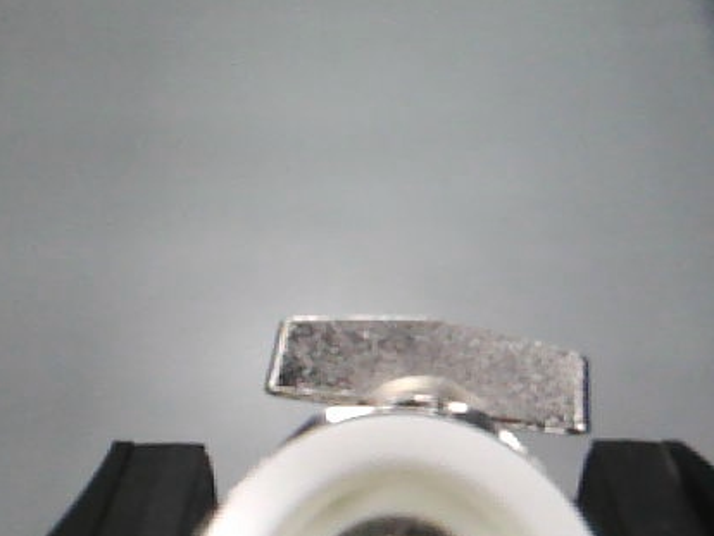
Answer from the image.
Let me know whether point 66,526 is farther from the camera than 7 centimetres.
Yes.
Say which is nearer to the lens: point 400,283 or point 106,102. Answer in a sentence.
Out of point 400,283 and point 106,102, closest to the camera is point 400,283.
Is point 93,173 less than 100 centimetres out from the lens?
No.
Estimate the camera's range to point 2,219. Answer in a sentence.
Point 2,219 sits 145 centimetres from the camera.
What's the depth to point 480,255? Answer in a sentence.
Looking through the camera, point 480,255 is about 138 centimetres away.
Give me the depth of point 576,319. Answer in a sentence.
From the viewpoint of this photo, point 576,319 is 131 centimetres away.
